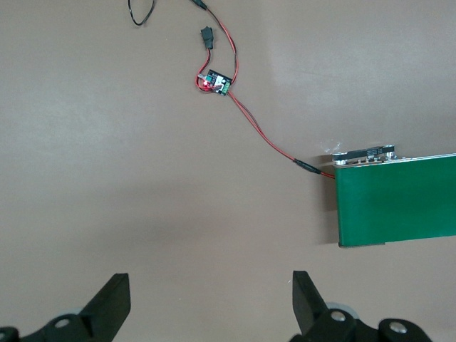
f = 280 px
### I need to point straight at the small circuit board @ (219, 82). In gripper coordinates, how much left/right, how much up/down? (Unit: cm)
Move 1.2 cm left and 20.7 cm up.

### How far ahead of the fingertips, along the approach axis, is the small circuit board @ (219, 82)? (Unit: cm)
39.0 cm along the approach axis.

